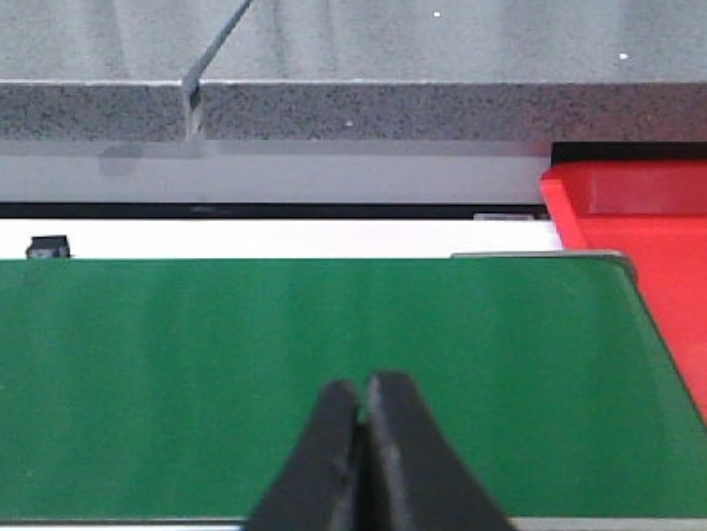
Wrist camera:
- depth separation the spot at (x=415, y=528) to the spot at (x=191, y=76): 17.7 inches
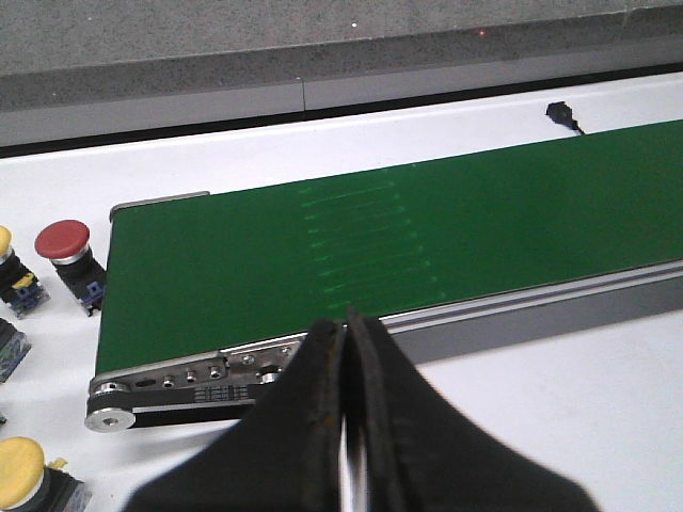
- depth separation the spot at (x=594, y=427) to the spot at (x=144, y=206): 2.3 inches
